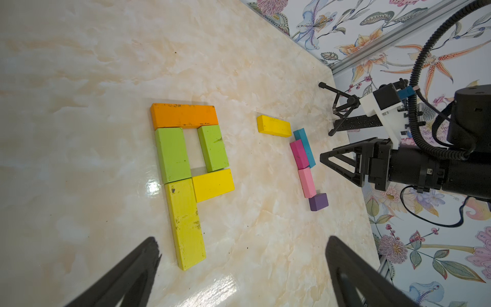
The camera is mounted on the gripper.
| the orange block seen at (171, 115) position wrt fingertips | left 8.7 centimetres / up 2.8 centimetres / forward 14.3 centimetres |
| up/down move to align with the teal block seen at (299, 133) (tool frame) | down 6.3 centimetres |
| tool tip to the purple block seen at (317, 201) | 34.1 centimetres |
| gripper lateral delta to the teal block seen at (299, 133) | right 13.2 centimetres |
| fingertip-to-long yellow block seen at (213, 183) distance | 13.6 centimetres |
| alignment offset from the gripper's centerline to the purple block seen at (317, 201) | right 16.8 centimetres / down 18.4 centimetres |
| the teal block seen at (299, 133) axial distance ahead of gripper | 31.3 centimetres |
